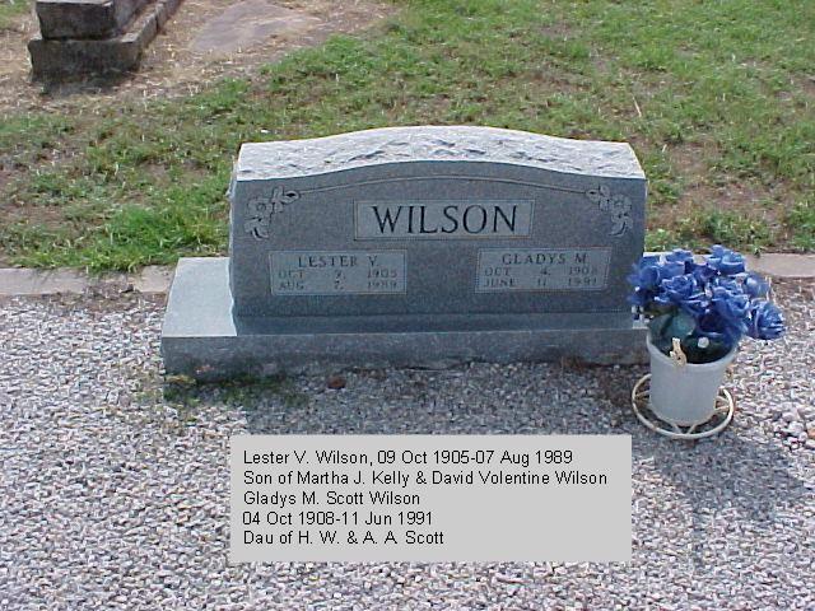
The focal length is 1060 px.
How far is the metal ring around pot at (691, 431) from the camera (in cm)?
382.6
